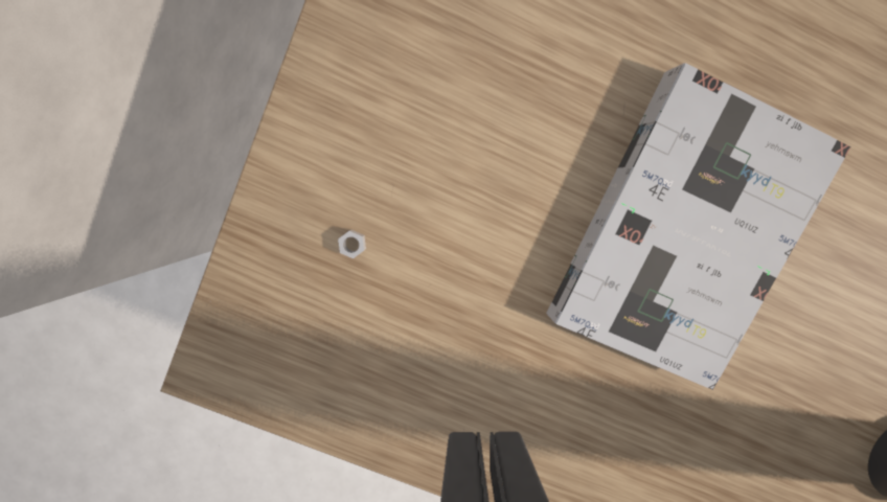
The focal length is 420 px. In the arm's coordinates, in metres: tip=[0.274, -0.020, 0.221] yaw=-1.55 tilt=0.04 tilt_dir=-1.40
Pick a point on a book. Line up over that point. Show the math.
Book: pixel (695, 226)
Where the gripper would land: (447, 272)
Offset right in the image ≈ 0.190 m
Offset up in the image ≈ 0.038 m
Image right, in the arm's axes = (cos(yaw), sin(yaw)) = (cos(-1.55), sin(-1.55)) = (0.021, -1.000)
Image up, in the arm's axes = (-sin(yaw), cos(yaw)) = (1.000, 0.021)
Move = offset right × image right + offset up × image up = 0.190 × (0.021, -1.000) + 0.038 × (1.000, 0.021) = (0.042, -0.189) m
Goal = tip + move = (0.274, -0.020) + (0.042, -0.189) = (0.316, -0.209) m
Length of the move = √(0.042² + (-0.189)²) = 0.194 m
Lined up already (within 0.02 m)? 0.194 ≥ 0.02, so no
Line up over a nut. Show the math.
Nut: pixel (346, 250)
Where the gripper would land: (447, 272)
Offset right in the image ≈ -0.082 m
Offset up in the image ≈ 0.021 m
Image right, in the arm's axes = (cos(yaw), sin(yaw)) = (cos(-1.55), sin(-1.55)) = (0.021, -1.000)
Image up, in the arm's axes = (-sin(yaw), cos(yaw)) = (1.000, 0.021)
Move = offset right × image right + offset up × image up = -0.082 × (0.021, -1.000) + 0.021 × (1.000, 0.021) = (0.019, 0.082) m
Goal = tip + move = (0.274, -0.020) + (0.019, 0.082) = (0.293, 0.062) m
Length of the move = √(0.019² + 0.082²) = 0.084 m
Lined up already (within 0.02 m)? 0.084 ≥ 0.02, so no
